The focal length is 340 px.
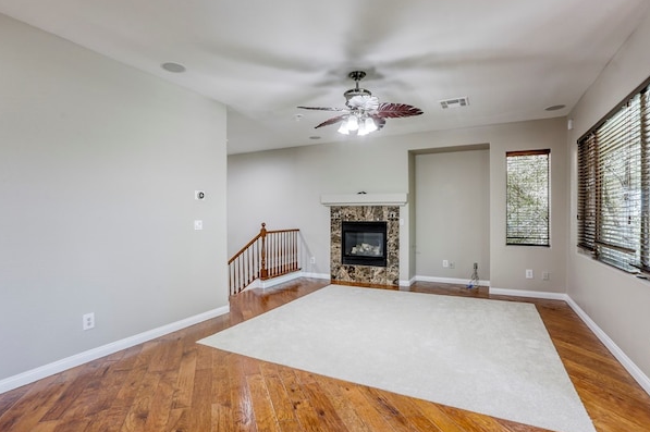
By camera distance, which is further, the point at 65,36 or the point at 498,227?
the point at 498,227

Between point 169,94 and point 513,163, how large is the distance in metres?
4.79

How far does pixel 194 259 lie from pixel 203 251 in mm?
150

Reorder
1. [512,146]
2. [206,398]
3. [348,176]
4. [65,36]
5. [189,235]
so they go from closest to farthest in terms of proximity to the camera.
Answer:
[206,398], [65,36], [189,235], [512,146], [348,176]

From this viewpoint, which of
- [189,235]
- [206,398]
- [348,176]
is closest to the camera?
[206,398]

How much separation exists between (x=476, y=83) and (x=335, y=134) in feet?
8.62

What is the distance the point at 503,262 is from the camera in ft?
17.1

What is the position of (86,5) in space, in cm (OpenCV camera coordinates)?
(-160, -141, 227)

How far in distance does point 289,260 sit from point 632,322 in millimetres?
5037

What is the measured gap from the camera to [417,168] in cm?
636

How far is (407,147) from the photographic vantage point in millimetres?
5855

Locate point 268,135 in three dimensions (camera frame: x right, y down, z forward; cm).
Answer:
(-98, -138, 587)

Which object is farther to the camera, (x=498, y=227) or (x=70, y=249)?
(x=498, y=227)

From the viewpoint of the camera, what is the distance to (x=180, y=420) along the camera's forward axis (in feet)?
6.59

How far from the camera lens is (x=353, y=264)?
6.32 m

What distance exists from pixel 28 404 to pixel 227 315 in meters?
2.12

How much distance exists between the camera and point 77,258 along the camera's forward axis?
2767 millimetres

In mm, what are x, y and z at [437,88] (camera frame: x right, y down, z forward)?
(1227, -1396, 3805)

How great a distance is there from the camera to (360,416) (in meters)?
2.06

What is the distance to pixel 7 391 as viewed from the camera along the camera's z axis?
2314 millimetres

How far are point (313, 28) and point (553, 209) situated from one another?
14.1ft

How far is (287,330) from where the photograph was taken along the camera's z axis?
3.59 m

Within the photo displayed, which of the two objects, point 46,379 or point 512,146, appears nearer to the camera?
point 46,379
